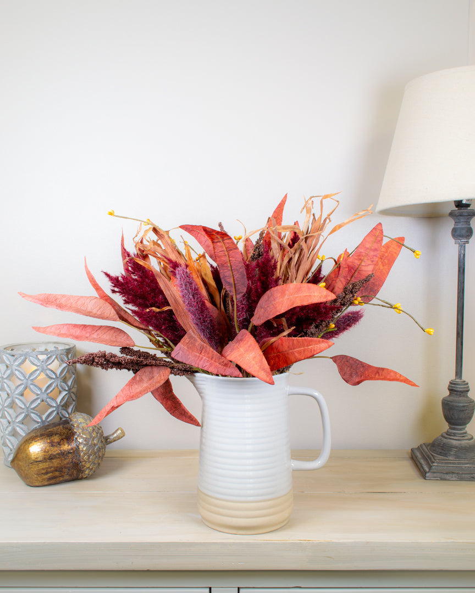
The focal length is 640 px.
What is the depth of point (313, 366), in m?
1.151
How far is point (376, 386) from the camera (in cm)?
115.7
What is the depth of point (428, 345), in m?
1.149
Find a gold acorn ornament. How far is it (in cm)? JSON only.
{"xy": [62, 451], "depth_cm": 96.6}
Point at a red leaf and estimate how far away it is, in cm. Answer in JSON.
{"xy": [89, 334], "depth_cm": 81.2}
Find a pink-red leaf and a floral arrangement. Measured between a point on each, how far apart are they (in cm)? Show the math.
Pink-red leaf: pixel (75, 305), depth ≈ 81.8 cm
Floral arrangement: pixel (230, 303), depth ≈ 82.0 cm
Offset across the image ≈ 19.8 cm
Depth offset = 82.0 - 81.8 = 0.2 cm
Total distance = √(offset across the image² + depth offset²) = √(19.8² + 0.2²) = 19.8 cm
